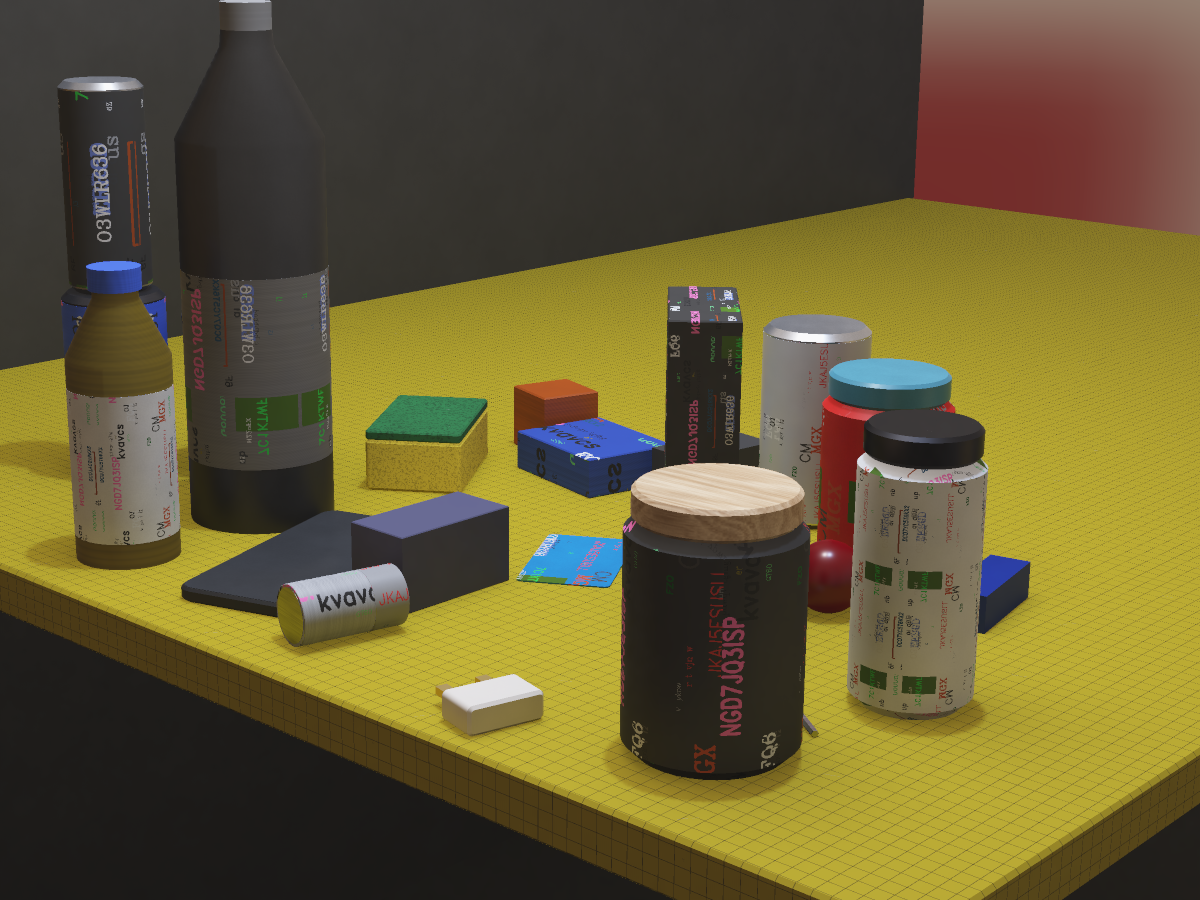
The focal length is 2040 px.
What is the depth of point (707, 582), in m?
0.869
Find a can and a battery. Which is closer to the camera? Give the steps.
Can: at (104, 174), depth ≈ 128.0 cm
Battery: at (342, 604), depth ≈ 104.5 cm
Depths: 104.5 < 128.0
Closer to the camera: battery
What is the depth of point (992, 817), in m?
0.867
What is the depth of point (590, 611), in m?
1.105
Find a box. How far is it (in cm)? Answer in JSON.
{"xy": [587, 455], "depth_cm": 130.7}
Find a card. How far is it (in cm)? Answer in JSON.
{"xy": [575, 561], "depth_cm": 118.3}
